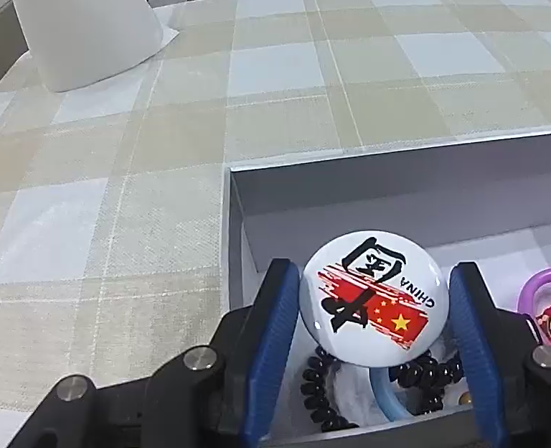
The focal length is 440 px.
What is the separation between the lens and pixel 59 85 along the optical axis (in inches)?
13.53

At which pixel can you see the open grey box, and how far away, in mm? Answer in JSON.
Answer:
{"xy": [414, 180], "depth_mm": 165}

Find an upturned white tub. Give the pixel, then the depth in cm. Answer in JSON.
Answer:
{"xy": [84, 15], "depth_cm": 31.0}

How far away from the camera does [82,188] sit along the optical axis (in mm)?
259

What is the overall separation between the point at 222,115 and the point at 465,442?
0.241 meters

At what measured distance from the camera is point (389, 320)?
11.2 cm

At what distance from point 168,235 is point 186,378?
0.154 m

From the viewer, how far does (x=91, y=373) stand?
7.02 inches

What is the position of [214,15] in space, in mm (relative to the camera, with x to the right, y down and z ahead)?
(-71, -209, 417)

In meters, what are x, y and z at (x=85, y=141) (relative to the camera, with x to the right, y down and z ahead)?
(-0.139, -0.053, 0.293)

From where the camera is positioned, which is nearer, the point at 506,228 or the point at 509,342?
the point at 509,342

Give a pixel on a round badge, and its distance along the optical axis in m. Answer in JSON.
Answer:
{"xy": [374, 301], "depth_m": 0.115}

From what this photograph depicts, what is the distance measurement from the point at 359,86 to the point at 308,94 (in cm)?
3.7

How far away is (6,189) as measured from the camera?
0.269 m

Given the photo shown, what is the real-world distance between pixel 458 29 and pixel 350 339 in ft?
1.145

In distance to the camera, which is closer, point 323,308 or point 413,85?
point 323,308

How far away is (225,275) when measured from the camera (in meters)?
0.128

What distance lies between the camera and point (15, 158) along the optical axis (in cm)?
29.1

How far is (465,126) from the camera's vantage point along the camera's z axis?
10.18 inches

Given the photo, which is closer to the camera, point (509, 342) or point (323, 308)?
point (509, 342)
